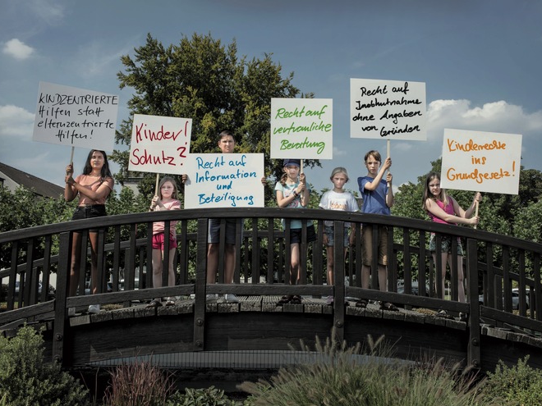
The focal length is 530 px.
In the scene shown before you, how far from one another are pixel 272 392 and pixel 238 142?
2810 cm

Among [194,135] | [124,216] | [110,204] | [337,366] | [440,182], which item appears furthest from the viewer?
[194,135]

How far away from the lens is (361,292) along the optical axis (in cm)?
622

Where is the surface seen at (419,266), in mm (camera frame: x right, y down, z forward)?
(1798, 767, 6382)

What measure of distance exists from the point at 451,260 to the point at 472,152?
1904 mm

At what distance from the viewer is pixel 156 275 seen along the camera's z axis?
734cm

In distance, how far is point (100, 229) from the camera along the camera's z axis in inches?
253

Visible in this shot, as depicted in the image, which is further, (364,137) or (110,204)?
(110,204)

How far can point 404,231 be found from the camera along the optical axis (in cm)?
632

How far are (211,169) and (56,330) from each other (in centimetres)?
291

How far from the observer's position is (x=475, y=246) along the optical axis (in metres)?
6.43

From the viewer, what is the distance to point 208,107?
33.2m

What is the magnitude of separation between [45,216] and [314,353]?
23427 mm

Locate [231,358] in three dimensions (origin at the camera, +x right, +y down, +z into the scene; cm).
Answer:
(-111, 444, 1509)

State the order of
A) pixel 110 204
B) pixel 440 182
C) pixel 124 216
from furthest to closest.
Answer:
pixel 110 204 → pixel 440 182 → pixel 124 216

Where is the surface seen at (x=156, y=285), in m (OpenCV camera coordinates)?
(-1.64, 1.17, 7.55)

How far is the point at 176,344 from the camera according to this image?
6.30 meters

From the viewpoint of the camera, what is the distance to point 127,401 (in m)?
5.73

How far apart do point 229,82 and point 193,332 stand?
28915 millimetres

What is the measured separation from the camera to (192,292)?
6149 millimetres

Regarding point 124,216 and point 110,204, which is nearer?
point 124,216

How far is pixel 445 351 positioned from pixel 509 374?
0.74 m

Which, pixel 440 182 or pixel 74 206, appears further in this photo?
pixel 74 206
